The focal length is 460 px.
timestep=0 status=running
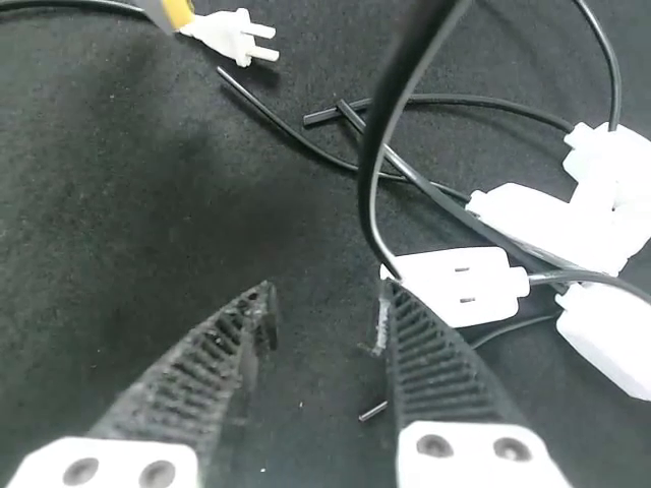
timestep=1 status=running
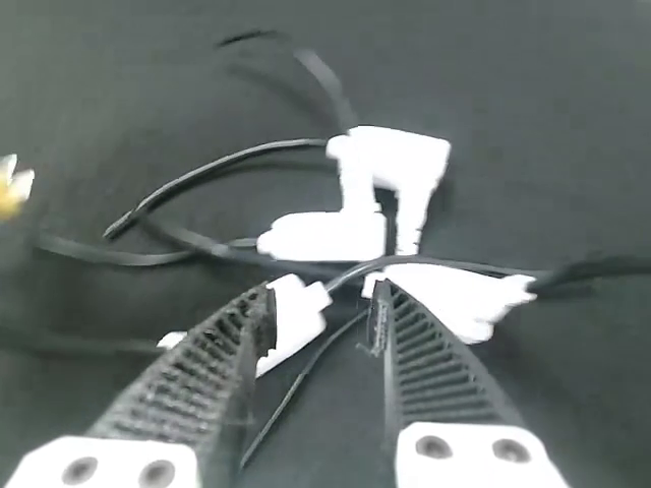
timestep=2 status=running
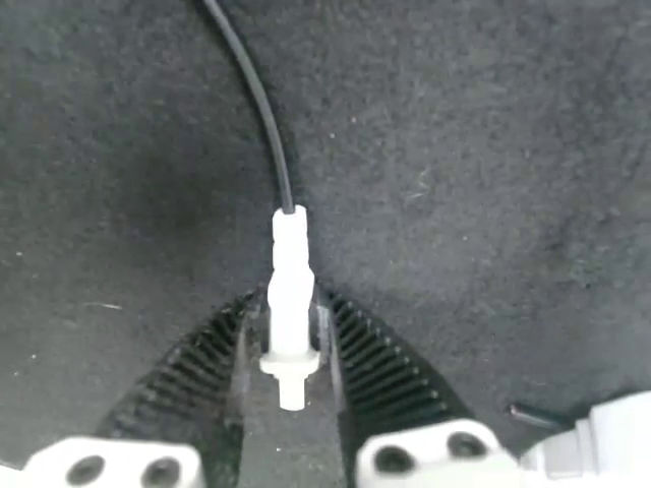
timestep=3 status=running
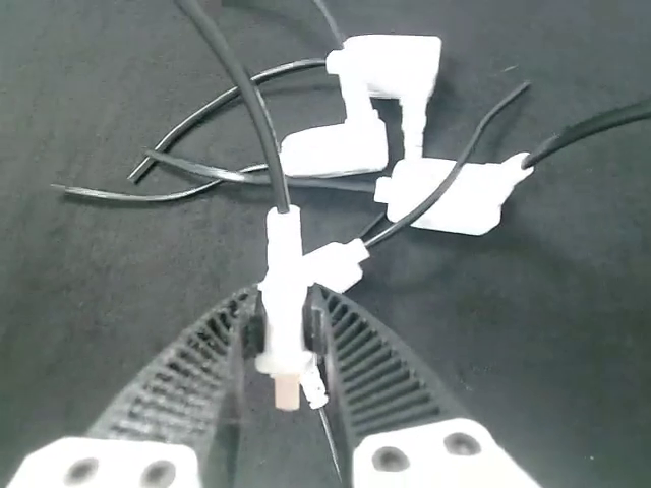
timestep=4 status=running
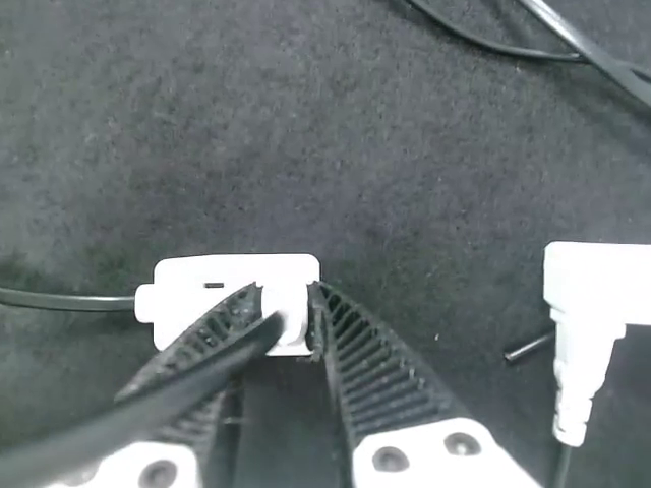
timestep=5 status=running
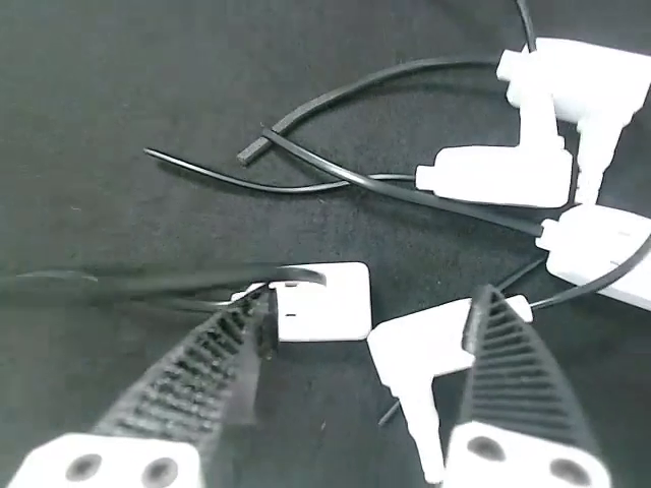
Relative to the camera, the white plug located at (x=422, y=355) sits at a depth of 16.1cm.
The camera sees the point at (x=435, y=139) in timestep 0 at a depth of 22.0cm.
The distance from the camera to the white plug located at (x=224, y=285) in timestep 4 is 13.6cm.
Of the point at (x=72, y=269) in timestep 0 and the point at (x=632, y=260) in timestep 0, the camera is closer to the point at (x=72, y=269) in timestep 0.
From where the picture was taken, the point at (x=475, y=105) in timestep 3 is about 23.9cm away.
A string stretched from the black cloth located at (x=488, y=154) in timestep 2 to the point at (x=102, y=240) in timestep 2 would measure 10.0cm.
